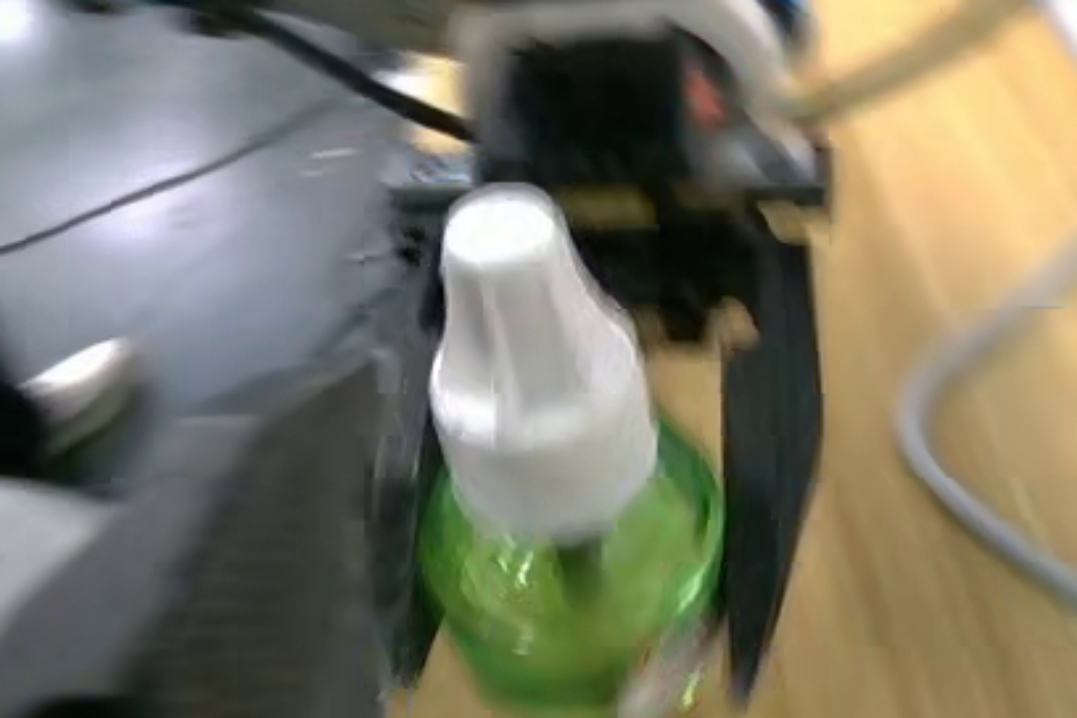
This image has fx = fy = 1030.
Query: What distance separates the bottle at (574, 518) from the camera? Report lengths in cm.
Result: roughly 12cm
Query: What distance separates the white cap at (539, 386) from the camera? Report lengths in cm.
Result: roughly 11cm
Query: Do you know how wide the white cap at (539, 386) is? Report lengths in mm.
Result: roughly 23mm
